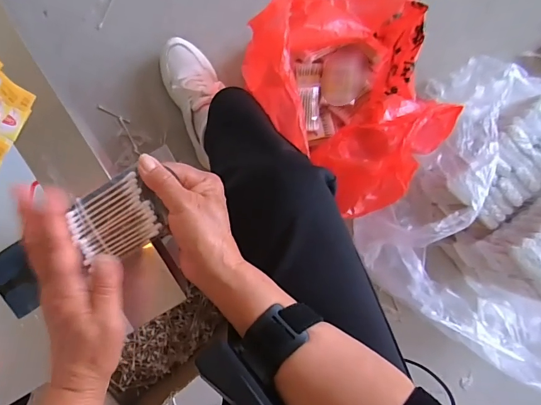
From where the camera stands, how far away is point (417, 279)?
62.1 centimetres

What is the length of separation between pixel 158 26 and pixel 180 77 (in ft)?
0.529

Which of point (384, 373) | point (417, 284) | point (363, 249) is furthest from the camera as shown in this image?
point (363, 249)

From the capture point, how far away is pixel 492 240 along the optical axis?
2.205 feet

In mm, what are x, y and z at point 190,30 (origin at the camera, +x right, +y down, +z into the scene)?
(-166, -345, 793)

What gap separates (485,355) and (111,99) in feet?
2.575

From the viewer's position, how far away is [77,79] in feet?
2.415

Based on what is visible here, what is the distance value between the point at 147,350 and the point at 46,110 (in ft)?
1.834

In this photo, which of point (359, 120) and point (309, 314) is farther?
point (359, 120)

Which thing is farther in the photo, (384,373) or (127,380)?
(127,380)

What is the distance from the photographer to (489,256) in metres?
0.676

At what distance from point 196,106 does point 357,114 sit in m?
0.269

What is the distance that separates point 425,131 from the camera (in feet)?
2.153

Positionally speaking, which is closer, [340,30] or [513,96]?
[340,30]

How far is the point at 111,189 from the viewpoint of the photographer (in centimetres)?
32.3

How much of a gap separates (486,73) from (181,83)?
53.0 cm

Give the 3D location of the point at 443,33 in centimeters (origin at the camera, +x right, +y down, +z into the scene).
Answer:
(33.0, -33.1, 85.6)

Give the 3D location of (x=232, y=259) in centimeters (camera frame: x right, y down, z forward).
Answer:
(-3.2, 4.5, 30.3)

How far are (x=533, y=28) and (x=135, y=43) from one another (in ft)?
2.493

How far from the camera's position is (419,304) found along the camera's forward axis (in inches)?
23.56

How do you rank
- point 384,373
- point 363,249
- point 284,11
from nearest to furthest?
point 384,373 → point 284,11 → point 363,249

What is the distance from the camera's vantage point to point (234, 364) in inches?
11.41

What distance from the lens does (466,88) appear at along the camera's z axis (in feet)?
2.481
